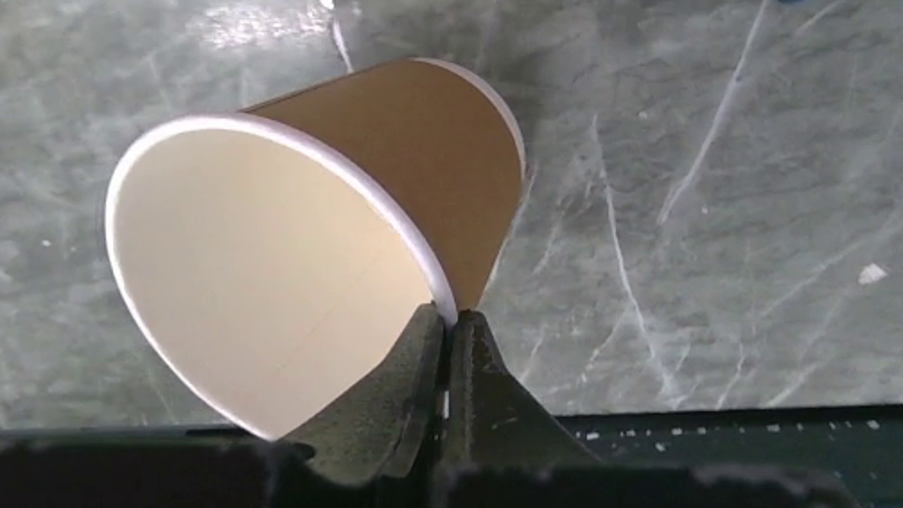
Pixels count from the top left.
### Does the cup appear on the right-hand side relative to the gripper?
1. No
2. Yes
1.

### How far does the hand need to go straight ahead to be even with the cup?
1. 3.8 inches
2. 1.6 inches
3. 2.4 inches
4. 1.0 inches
2.

